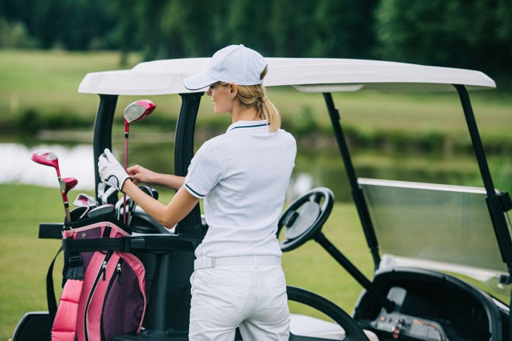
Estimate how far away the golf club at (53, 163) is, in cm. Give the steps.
Opposite edges: (31, 154), (69, 220)
Physical size ≈ 24.1 cm
Size in pixels = √((69 − 31)² + (220 − 154)²) = 76 px
Focal length ≈ 1440 px
Depth = focal length × physical size ÷ size in pixels = 1440 × 24.1 ÷ 76 = 456.6 cm
